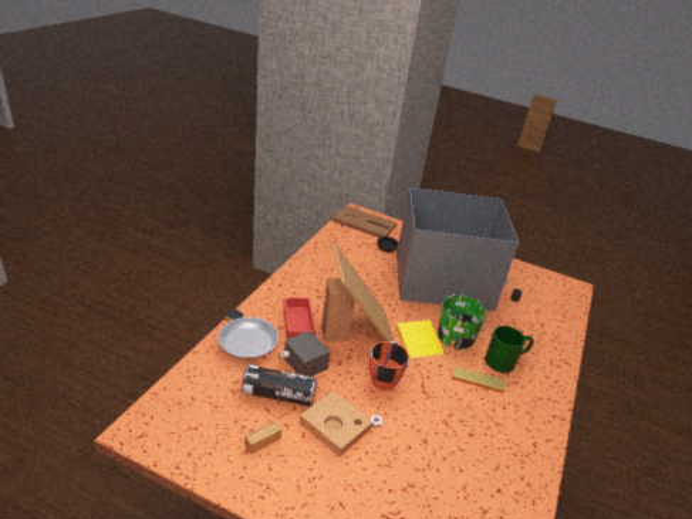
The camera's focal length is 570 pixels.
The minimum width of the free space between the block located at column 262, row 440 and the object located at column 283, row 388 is 54 mm.
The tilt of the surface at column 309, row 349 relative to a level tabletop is 0 degrees.
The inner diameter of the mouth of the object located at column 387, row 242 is 52 mm.
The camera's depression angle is 34 degrees.
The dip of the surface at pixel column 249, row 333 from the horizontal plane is 2 degrees.
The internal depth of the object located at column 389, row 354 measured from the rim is 71 mm.
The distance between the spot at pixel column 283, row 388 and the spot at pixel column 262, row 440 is 105 mm.
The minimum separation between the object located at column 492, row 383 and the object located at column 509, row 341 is 28 mm.
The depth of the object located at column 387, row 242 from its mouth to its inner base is 13 mm.
